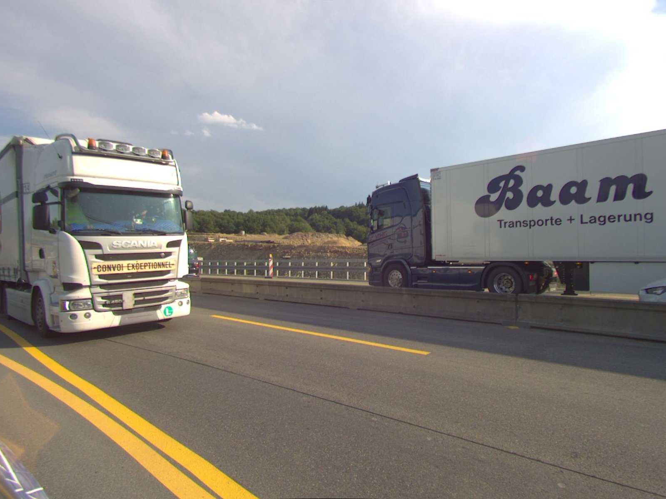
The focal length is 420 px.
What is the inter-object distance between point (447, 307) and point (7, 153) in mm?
10365

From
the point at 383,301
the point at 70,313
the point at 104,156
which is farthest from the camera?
the point at 383,301

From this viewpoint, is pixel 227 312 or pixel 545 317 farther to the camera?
pixel 227 312

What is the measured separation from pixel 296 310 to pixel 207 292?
638 cm

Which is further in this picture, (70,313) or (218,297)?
(218,297)

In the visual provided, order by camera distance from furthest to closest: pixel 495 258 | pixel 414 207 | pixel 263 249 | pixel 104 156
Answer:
pixel 263 249, pixel 414 207, pixel 495 258, pixel 104 156

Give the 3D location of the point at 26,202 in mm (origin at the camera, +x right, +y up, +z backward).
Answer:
(-6385, 951, -8595)

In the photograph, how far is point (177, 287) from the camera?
344 inches

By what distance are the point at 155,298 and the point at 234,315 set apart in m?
2.32

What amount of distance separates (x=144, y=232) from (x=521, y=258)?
9441 mm

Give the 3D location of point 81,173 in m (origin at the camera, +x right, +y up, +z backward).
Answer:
(-4.55, 1.33, -7.48)

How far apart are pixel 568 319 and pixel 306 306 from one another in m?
6.42

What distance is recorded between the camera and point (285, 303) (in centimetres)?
1225

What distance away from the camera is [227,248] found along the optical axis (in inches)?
1928

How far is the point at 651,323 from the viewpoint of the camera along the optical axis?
6400mm

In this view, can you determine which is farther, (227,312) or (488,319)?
(227,312)

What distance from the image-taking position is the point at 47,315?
7.60 m

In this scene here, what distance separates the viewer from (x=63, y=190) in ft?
24.2

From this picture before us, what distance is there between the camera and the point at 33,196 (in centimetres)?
742

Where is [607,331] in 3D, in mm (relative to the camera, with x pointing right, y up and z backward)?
(4431, -1286, -6744)

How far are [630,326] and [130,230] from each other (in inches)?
349

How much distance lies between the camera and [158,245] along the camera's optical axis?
842cm

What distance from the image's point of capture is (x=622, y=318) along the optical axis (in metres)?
6.64
